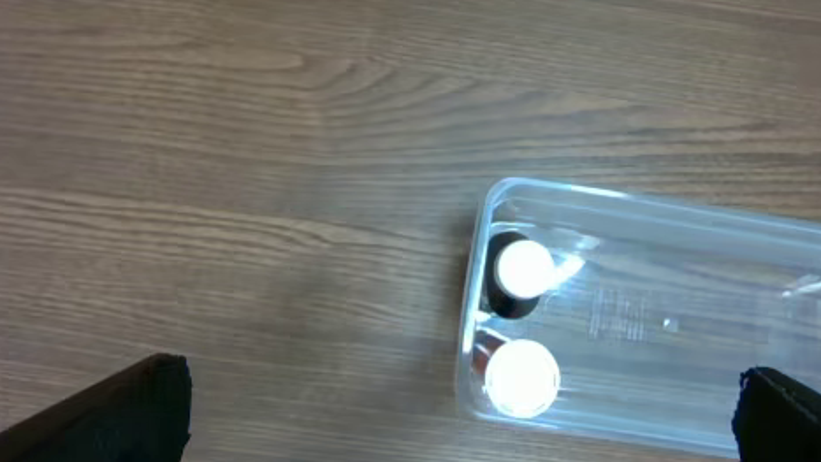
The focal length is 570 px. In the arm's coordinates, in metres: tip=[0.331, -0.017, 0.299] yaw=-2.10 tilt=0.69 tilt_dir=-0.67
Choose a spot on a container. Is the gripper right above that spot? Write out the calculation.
Container: pixel (698, 292)
Where the gripper would land: (405, 331)
Offset right in the image: about 0.214 m
Offset up in the image: about 0.028 m
Image right, in the arm's axes = (cos(yaw), sin(yaw)) = (cos(-2.10), sin(-2.10)) = (-0.505, -0.863)
Image up, in the arm's axes = (-sin(yaw), cos(yaw)) = (0.863, -0.505)
Move = offset right * image right + offset up * image up = 0.214 * (-0.505, -0.863) + 0.028 * (0.863, -0.505) = (-0.084, -0.199) m
Target = tip + move = (0.331, -0.017) + (-0.084, -0.199) = (0.247, -0.216) m
Length of the move = sqrt((-0.084)^2 + (-0.199)^2) = 0.216 m
Lined up (within 0.02 m)? 0.216 >= 0.02, so no
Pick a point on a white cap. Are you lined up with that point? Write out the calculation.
White cap: pixel (523, 371)
Where the gripper would land: (405, 331)
Offset right in the image: about 0.050 m
Offset up in the image: about -0.014 m
Image right, in the arm's axes = (cos(yaw), sin(yaw)) = (cos(-2.10), sin(-2.10)) = (-0.505, -0.863)
Image up, in the arm's axes = (-sin(yaw), cos(yaw)) = (0.863, -0.505)
Move = offset right * image right + offset up * image up = 0.050 * (-0.505, -0.863) + (-0.014) * (0.863, -0.505) = (-0.037, -0.036) m
Target = tip + move = (0.331, -0.017) + (-0.037, -0.036) = (0.294, -0.053) m
Length of the move = sqrt((-0.037)^2 + (-0.036)^2) = 0.052 m
Lined up (within 0.02 m)? 0.052 >= 0.02, so no
